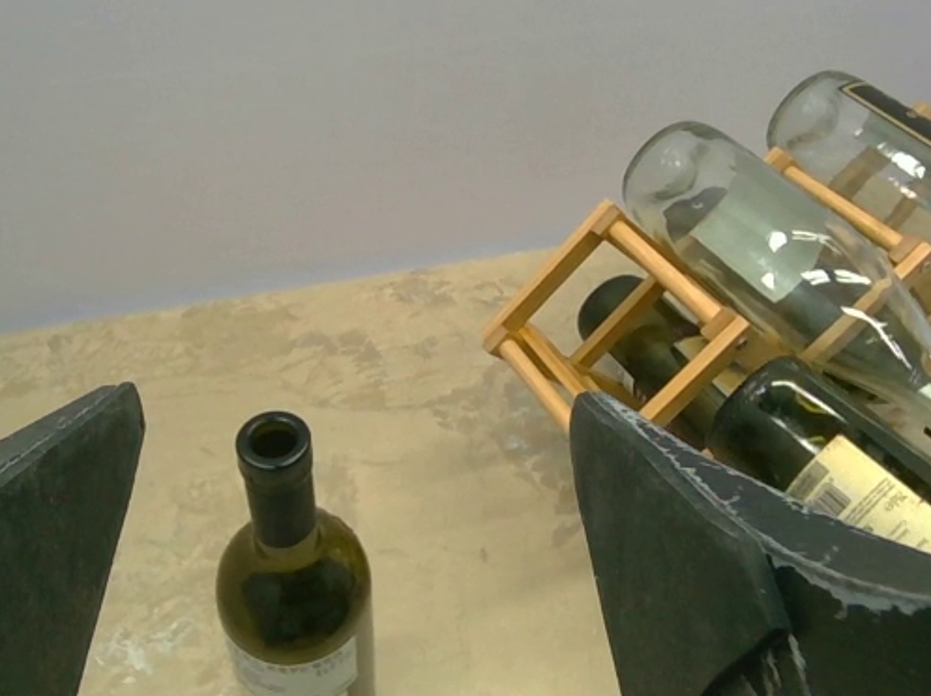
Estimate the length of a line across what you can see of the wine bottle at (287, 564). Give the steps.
Actual size ≈ 6.9 cm
Edge pixels: (219, 567), (369, 562)
Apparent size = √((369 - 219)² + (567 - 562)²) = 150 px
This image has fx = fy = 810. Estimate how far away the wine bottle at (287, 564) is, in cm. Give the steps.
Depth = focal length × actual size / apparent size = 810 × 6.9 / 150 = 37.3 cm
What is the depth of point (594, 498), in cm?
12.9
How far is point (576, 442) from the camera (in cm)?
14.1
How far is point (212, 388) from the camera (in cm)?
72.0
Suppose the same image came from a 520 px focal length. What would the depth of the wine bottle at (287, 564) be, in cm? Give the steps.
Depth = focal length × actual size / apparent size = 520 × 6.9 / 150 = 23.9 cm
